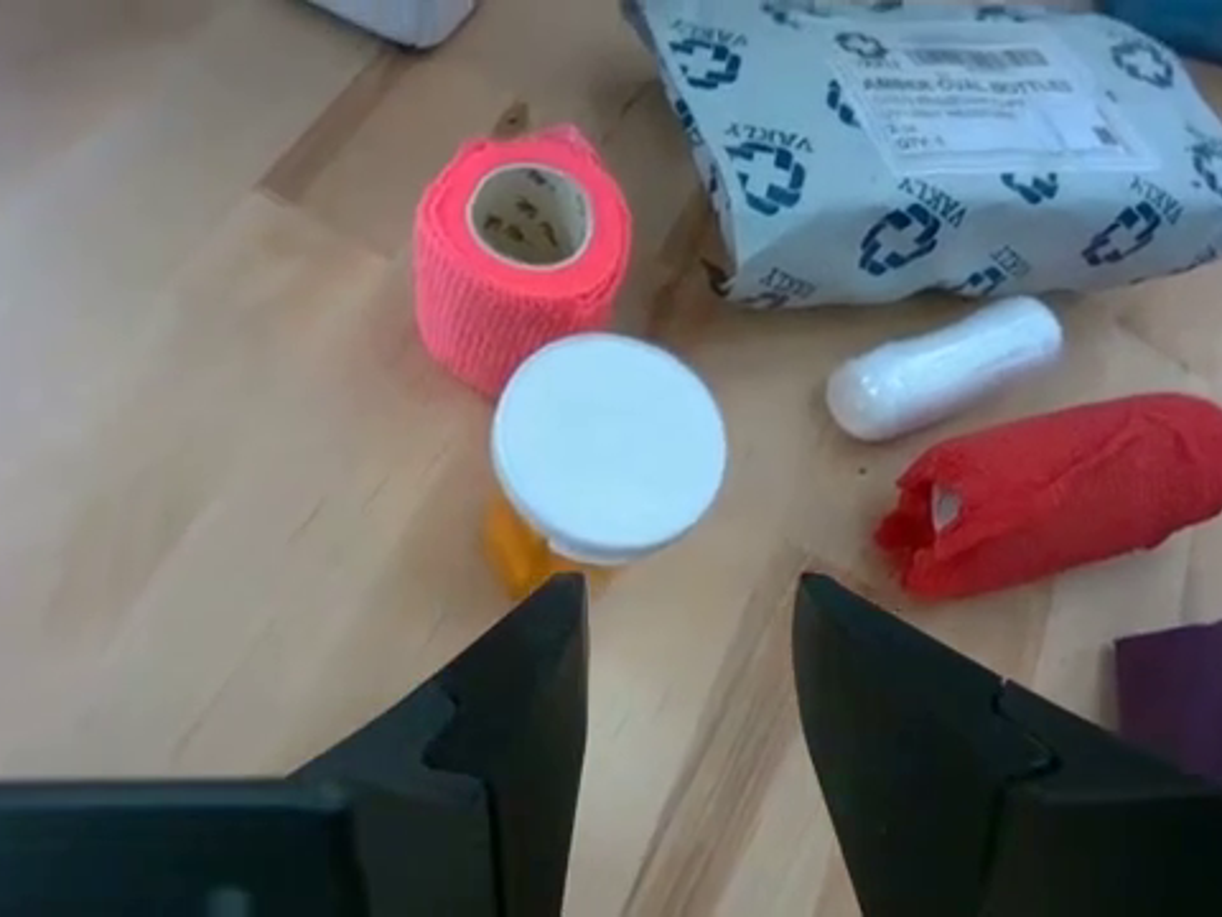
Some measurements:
To keep a tool well away from the pink tape roll seen at (523,255), on which side of the grey-white printed packet seen at (943,138) should it wait, right or left in the image?
Answer: right
To shift the view from the white-capped orange bottle seen at (607,444) toward the small white roll seen at (943,370), should the camera pan right or left?
Answer: right
Would the red roll seen at (1062,492) appear on the right or left if this photo were shown unmirrored?
Answer: right
If the camera were focused on the white-capped orange bottle seen at (607,444), would switching to the grey-white printed packet seen at (943,138) mean focusing farther away?
Answer: yes
If the photo is cropped starting at the upper edge, would the red roll seen at (1062,492) be removed before the grey-white printed packet seen at (943,138)?
Answer: no
